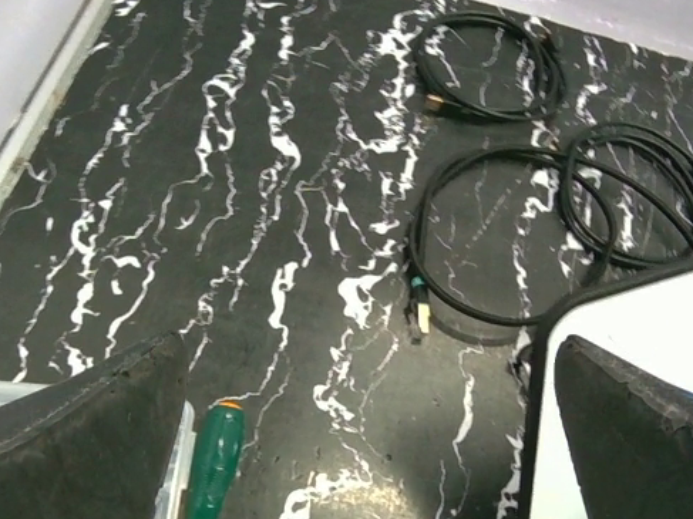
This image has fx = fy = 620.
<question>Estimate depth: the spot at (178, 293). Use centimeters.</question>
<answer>Looks like 42.7 cm.</answer>
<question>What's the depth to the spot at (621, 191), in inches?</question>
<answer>I'd say 20.4 in.</answer>
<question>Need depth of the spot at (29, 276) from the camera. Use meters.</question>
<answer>I'd estimate 0.420 m.</answer>
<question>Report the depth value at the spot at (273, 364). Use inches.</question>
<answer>Somewhere near 16.2 in.</answer>
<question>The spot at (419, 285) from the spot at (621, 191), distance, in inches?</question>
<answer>roughly 8.4 in</answer>
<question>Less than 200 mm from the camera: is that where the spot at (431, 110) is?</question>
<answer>Nope</answer>
